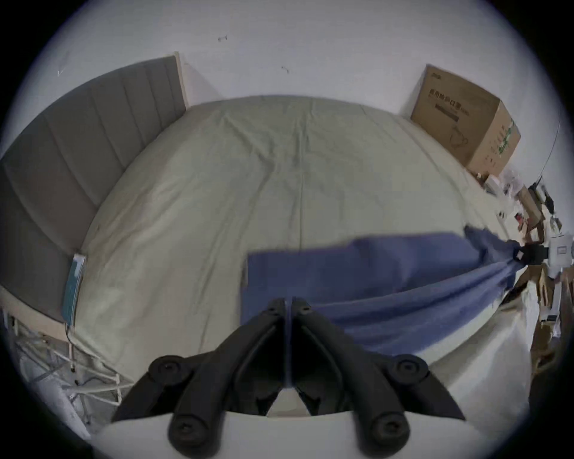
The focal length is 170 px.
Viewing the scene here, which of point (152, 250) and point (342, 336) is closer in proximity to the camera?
point (342, 336)

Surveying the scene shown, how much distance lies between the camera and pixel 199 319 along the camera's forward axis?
16.6 cm

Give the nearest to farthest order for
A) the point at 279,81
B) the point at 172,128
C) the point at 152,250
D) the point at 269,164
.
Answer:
the point at 152,250 → the point at 269,164 → the point at 172,128 → the point at 279,81

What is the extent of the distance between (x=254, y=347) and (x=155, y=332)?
193mm

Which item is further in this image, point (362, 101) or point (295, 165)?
point (362, 101)

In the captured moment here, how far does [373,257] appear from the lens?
210 mm

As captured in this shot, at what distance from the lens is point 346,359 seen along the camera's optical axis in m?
0.049

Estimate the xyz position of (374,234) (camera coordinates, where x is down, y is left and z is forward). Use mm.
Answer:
(7, -138, 247)

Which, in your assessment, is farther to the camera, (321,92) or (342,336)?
(321,92)

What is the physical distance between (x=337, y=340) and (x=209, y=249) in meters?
0.205

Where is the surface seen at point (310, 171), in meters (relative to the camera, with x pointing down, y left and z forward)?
(-0.120, -0.047, 0.328)

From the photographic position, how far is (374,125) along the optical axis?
0.562 meters

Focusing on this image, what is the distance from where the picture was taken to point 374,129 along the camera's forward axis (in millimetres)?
524

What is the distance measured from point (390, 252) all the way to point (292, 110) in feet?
2.107

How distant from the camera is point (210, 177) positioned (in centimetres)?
30.8

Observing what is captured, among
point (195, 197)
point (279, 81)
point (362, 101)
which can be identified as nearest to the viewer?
point (195, 197)

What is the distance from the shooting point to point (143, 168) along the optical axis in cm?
34.5

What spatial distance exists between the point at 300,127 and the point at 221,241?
16.62 inches

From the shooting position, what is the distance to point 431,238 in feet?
0.781

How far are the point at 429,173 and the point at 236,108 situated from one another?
0.775 m

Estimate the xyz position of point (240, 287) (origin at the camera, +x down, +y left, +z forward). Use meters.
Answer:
(0.069, 0.057, 0.193)

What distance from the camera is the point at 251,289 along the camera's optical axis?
0.191m

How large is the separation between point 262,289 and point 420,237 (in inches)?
10.80
